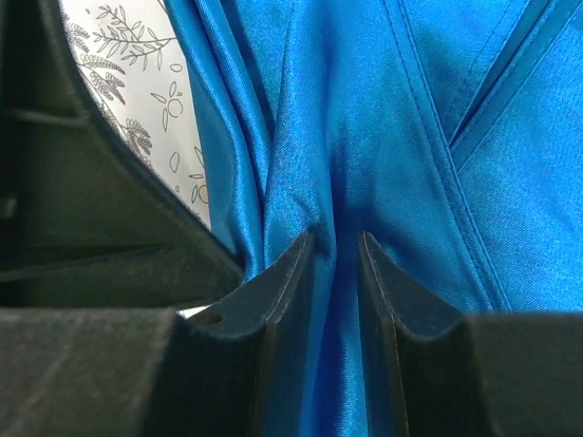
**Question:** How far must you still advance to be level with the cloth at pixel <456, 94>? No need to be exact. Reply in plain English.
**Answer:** Close to 32mm.

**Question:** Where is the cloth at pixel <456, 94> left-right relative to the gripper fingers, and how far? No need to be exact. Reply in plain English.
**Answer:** Probably 41mm right.

